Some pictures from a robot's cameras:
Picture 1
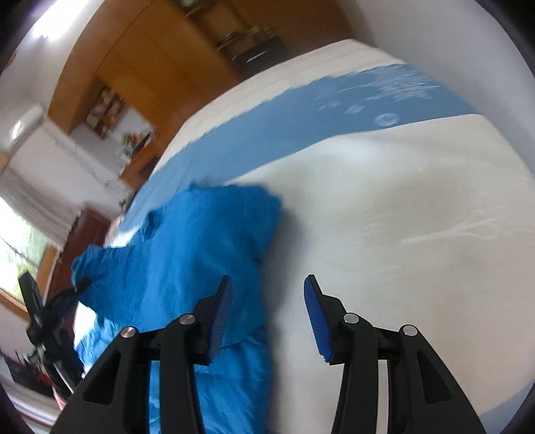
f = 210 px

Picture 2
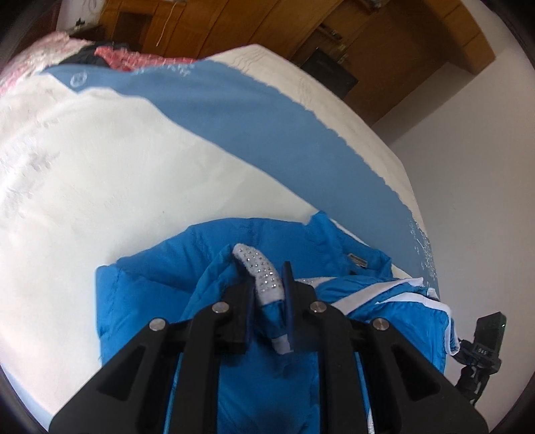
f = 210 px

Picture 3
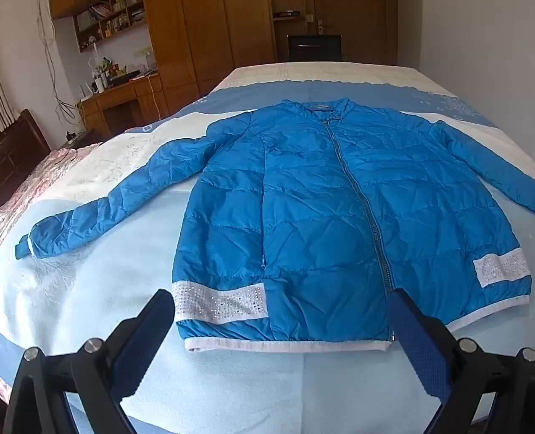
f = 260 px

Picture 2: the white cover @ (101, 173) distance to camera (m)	0.139
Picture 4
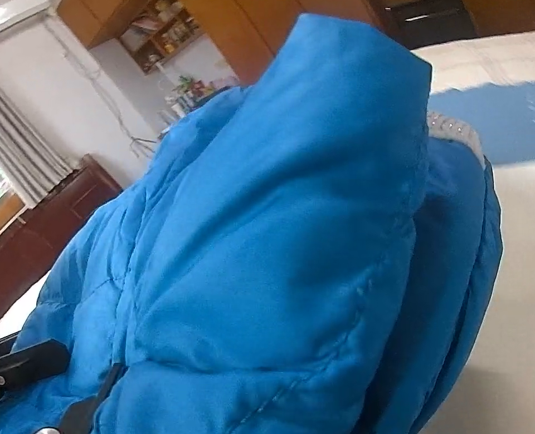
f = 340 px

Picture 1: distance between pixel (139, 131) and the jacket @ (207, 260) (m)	3.201
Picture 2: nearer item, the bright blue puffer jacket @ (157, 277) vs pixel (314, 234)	bright blue puffer jacket @ (157, 277)
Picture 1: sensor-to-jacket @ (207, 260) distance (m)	0.184
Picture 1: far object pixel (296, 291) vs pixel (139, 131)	pixel (139, 131)
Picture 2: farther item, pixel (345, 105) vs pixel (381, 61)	pixel (381, 61)
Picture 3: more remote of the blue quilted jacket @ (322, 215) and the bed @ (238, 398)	blue quilted jacket
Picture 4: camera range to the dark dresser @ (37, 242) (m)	2.085
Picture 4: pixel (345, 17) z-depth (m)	1.709
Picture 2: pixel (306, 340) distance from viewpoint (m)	0.067
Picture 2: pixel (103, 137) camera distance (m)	0.149
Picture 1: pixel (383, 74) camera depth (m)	0.299
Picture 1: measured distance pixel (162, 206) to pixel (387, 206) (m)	0.439
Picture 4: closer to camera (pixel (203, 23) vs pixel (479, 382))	pixel (479, 382)
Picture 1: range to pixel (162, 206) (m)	0.429
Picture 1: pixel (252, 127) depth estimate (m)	0.425
